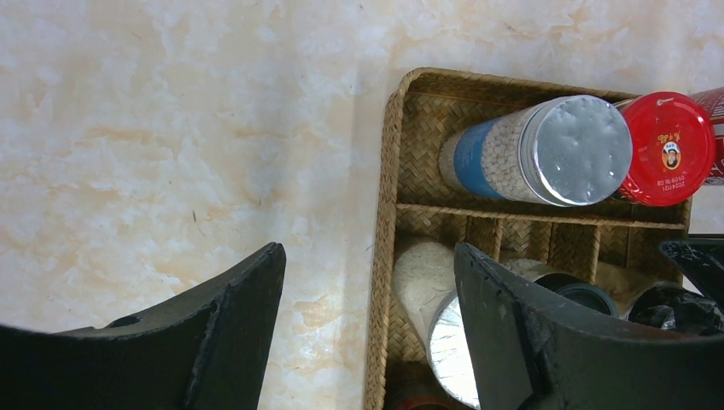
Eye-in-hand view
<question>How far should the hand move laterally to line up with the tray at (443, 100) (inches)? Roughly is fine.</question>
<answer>Right 3 inches</answer>
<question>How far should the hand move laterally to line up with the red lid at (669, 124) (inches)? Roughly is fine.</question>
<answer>Right 7 inches</answer>
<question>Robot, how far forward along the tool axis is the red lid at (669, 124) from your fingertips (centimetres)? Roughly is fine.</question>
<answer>9 centimetres</answer>
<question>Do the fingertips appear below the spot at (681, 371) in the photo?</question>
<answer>No</answer>
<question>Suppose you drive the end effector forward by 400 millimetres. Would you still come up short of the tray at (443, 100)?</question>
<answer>No</answer>
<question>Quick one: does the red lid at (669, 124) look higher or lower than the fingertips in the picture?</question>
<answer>Higher</answer>
